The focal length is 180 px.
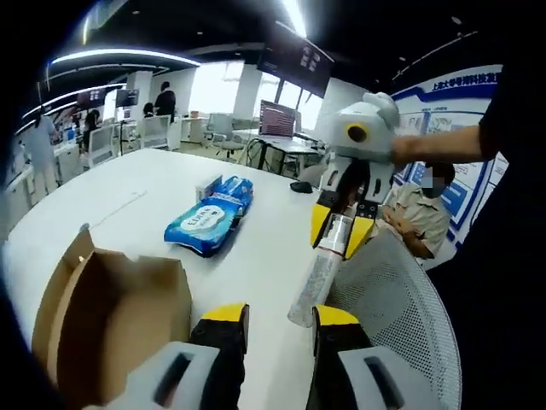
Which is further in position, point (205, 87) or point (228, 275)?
point (205, 87)

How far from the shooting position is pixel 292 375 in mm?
175

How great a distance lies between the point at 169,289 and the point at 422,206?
4.020ft

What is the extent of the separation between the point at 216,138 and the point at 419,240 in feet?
9.820

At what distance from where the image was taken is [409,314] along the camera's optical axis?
0.567ft

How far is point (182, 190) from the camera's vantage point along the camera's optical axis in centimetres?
51.0

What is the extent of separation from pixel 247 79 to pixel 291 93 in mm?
1328

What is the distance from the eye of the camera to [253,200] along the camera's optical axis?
548 millimetres

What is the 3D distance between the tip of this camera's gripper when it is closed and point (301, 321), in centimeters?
5.8

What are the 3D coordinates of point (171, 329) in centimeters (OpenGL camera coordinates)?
(-10.5, -10.2, -12.6)

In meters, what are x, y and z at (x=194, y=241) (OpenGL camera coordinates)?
(-0.150, -0.032, -0.285)

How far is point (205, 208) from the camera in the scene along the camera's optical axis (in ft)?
1.261

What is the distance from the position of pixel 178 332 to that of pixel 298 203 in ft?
1.684

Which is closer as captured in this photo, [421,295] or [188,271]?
[421,295]

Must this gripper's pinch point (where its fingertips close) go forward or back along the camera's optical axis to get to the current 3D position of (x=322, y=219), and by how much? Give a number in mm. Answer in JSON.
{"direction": "forward", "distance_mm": 68}

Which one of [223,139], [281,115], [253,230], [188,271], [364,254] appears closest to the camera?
[188,271]

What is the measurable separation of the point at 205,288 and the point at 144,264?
0.113m

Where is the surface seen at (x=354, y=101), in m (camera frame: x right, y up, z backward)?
(1.592, 2.631, -3.017)

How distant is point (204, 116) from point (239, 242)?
452.9 cm

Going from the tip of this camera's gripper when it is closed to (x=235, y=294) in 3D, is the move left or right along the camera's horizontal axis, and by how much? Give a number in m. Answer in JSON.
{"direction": "left", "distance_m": 0.071}

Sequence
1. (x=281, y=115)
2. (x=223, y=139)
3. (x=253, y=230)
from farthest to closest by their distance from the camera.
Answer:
(x=223, y=139), (x=281, y=115), (x=253, y=230)

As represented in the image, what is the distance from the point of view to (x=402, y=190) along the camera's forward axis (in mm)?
973

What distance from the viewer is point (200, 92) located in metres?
3.462

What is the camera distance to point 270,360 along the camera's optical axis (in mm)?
190

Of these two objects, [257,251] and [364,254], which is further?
[257,251]

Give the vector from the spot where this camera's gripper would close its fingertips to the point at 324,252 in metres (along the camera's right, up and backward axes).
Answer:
(0.045, 0.022, -0.045)

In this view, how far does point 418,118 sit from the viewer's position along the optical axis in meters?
1.681
